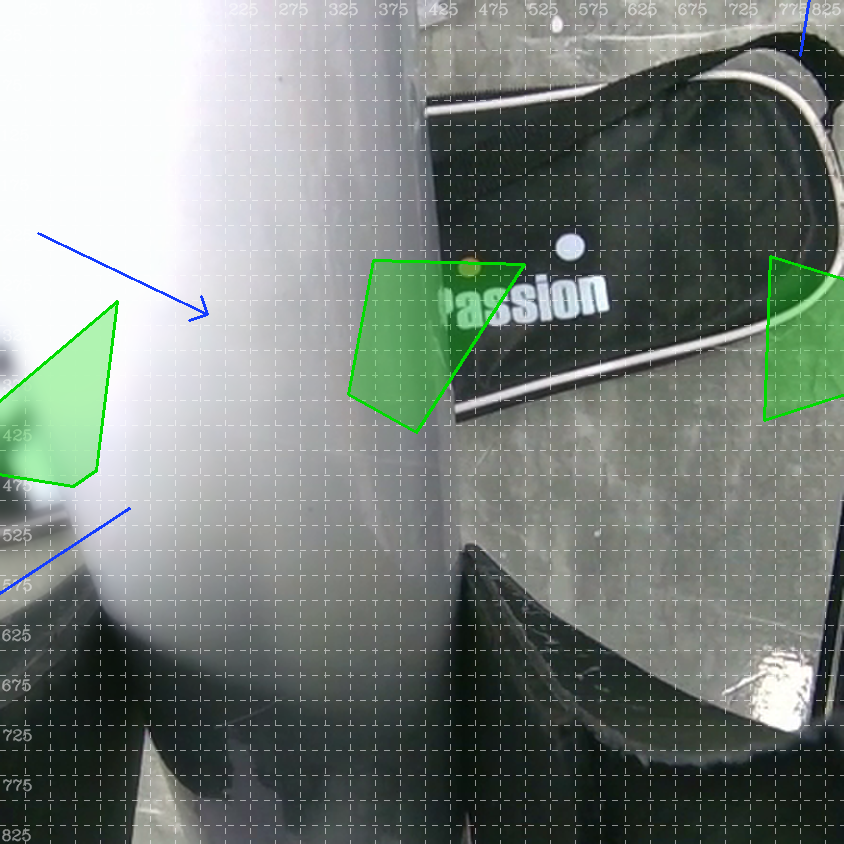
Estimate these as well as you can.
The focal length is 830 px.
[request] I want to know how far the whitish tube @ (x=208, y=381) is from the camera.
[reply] ~8.8 centimeters.
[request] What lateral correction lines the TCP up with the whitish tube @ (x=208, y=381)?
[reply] 0.8 centimeters to the left.
